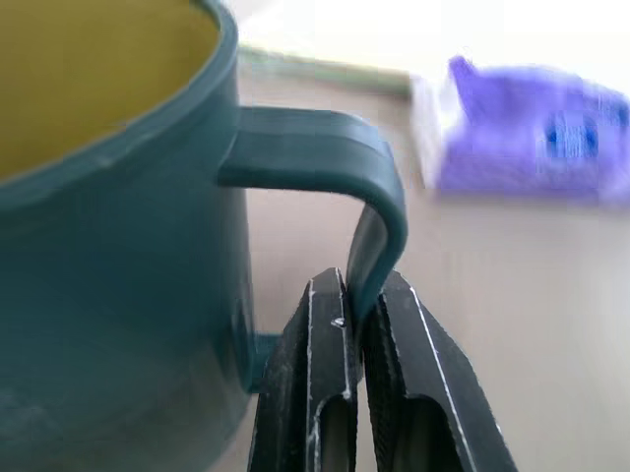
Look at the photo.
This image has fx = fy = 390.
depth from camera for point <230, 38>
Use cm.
6.4cm.
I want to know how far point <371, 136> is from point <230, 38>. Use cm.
2.9cm.
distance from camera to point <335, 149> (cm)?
6.4cm.
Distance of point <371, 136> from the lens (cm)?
6.9cm.
